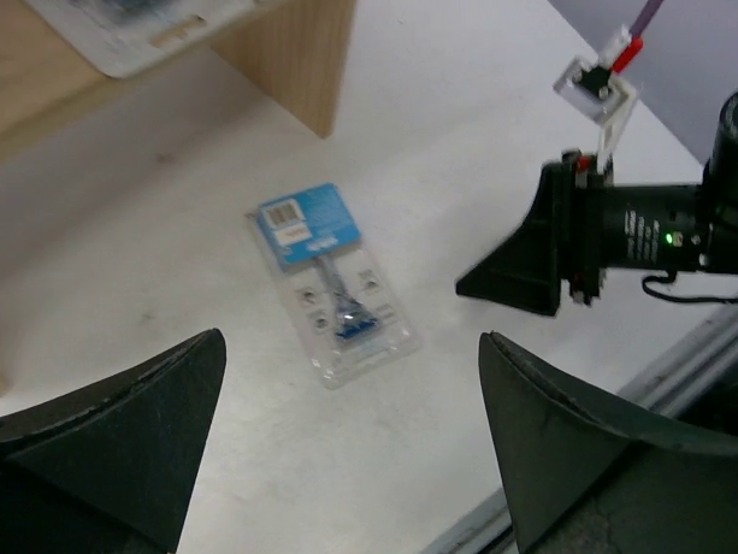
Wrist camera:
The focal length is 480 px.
The camera is separated from the blue card @ (332, 282) by 46 cm.
Relative to the camera, pixel (324, 312) sits at a depth of 45 cm.
Comparing how far pixel (230, 76) and pixel (625, 266) are from the camera, the nearer is pixel (625, 266).
The z-distance from the camera to pixel (554, 500) is 9 cm.
Between pixel (472, 158) and pixel (181, 269), the more distant from the lens is pixel (472, 158).
The distance between the lens and pixel (232, 349) is 42 cm.
